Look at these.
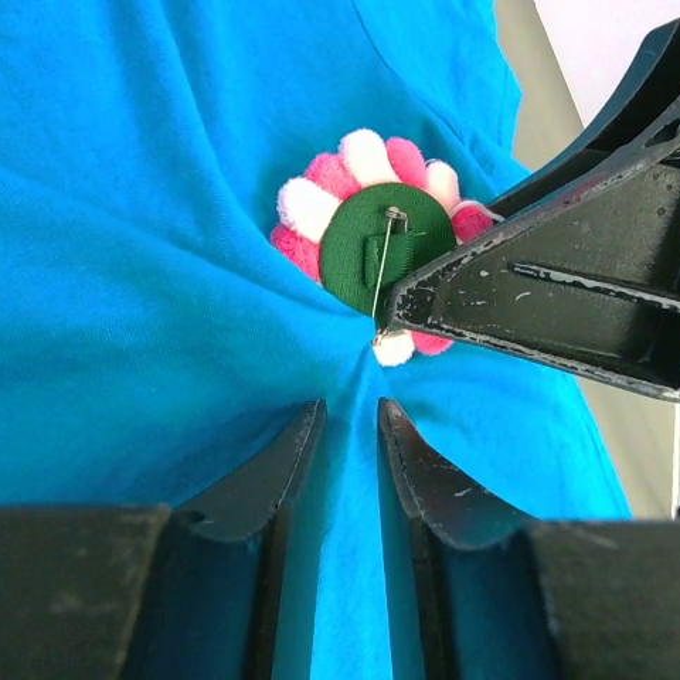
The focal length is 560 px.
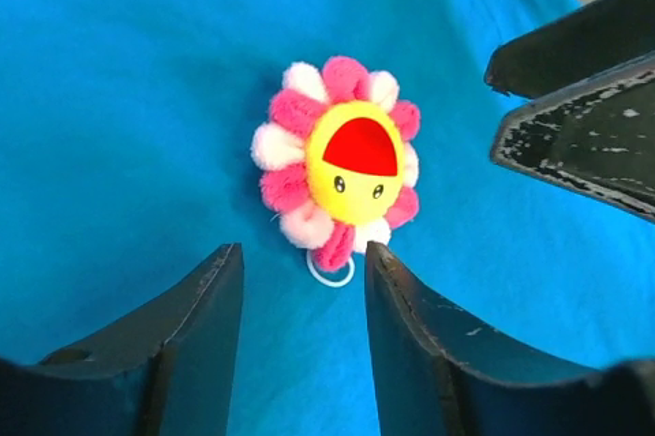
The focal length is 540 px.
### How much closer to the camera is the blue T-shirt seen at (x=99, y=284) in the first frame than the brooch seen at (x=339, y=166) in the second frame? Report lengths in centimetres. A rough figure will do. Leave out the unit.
5

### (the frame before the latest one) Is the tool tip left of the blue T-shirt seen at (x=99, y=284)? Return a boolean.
false

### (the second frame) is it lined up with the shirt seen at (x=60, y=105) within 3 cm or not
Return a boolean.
false

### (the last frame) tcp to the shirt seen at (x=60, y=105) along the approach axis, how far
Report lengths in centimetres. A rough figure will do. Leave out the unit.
3

